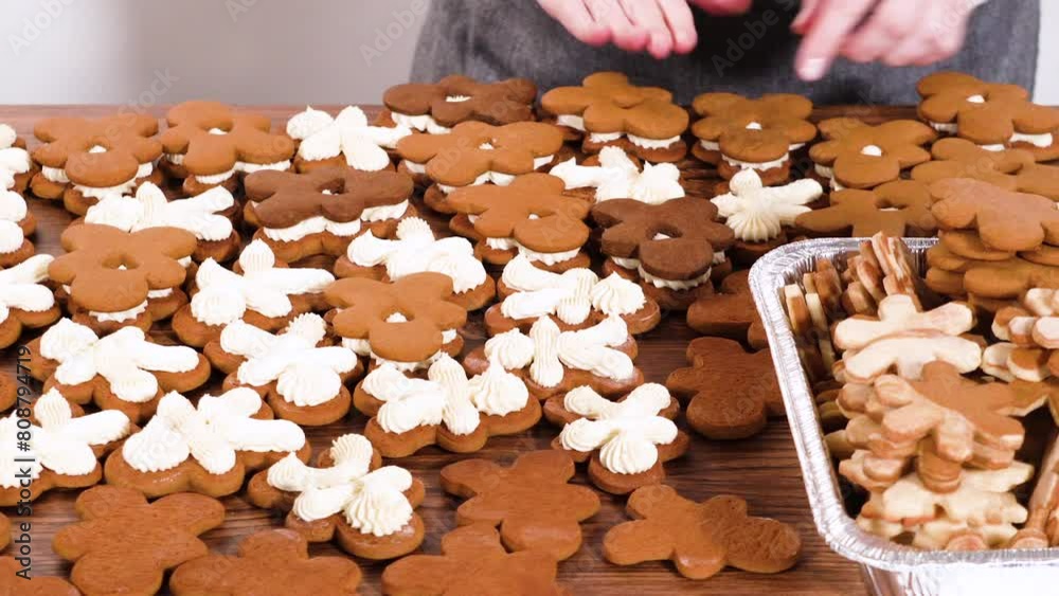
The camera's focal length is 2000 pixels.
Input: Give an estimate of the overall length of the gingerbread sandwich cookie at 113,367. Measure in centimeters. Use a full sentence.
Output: Based on the photo, the length of the gingerbread sandwich cookie at 113,367 is estimated at 7.1cm.
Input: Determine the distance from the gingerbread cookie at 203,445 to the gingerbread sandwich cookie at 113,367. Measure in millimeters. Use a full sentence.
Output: The direct distance between the gingerbread cookie at 203,445 and the gingerbread sandwich cookie at 113,367 works out to 66mm.
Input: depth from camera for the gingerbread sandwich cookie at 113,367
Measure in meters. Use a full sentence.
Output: The gingerbread sandwich cookie at 113,367 lies at roughly 0.788m from the camera.
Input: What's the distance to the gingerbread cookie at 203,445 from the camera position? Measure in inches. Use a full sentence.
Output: In this image, the depth of the gingerbread cookie at 203,445 is roughly 29.4in.
